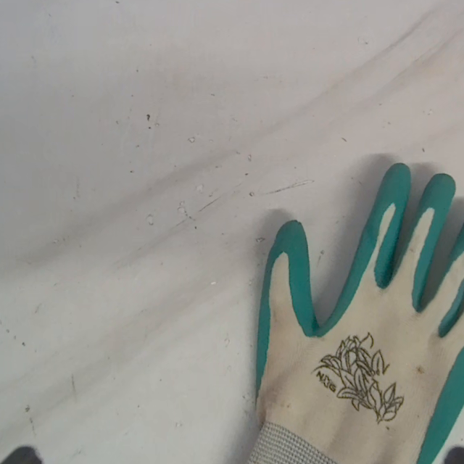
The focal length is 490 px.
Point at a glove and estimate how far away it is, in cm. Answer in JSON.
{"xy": [363, 385], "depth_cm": 25.4}
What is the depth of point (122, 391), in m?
0.255
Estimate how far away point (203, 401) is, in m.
0.255
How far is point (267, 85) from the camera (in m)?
0.314
